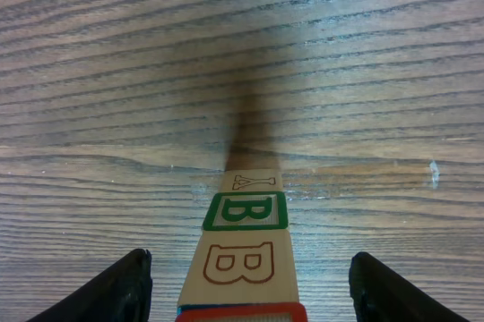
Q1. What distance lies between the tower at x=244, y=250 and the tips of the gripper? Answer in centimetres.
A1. 1.4 centimetres

